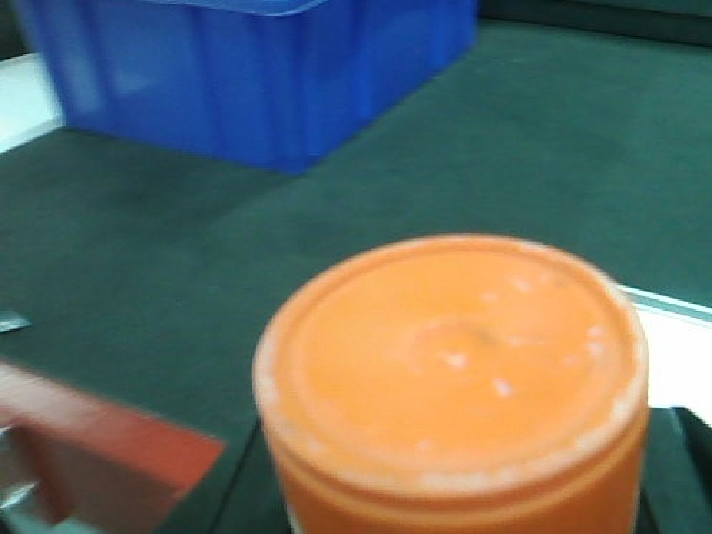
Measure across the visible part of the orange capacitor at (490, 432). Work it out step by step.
Physical size ≈ 4.0 cm
Edges: (264, 432), (646, 432)
Size in the image = 646 − 264 = 382 px
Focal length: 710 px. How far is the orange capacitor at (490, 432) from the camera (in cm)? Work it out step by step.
Depth = focal length × physical size / size in the image = 710 × 4.0 / 382 = 7.4 cm
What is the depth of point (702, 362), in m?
0.469
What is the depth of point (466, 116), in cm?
80.7
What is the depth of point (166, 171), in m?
0.692
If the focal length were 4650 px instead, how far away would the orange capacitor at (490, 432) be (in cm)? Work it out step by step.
Depth = focal length × physical size / size in the image = 4650 × 4.0 / 382 = 48.7 cm
